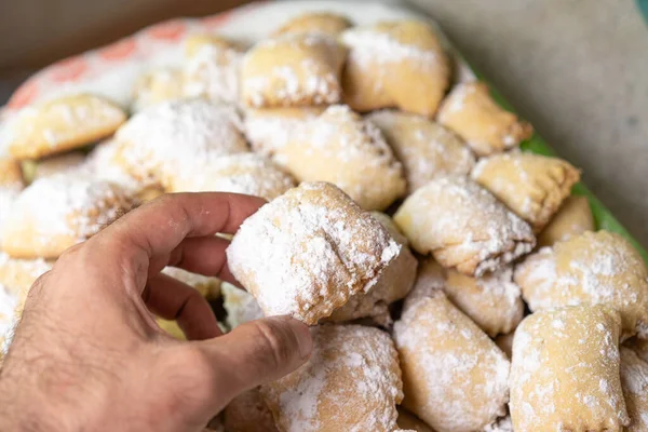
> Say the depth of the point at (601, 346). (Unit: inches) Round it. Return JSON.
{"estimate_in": 16}
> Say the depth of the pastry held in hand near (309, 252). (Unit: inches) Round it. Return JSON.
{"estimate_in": 15}
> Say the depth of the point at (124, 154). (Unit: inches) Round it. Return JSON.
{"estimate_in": 21}
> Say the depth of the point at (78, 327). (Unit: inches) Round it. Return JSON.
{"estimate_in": 13}
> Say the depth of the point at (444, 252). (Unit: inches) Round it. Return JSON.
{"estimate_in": 18}
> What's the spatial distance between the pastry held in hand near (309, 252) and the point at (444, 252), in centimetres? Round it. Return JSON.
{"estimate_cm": 10}
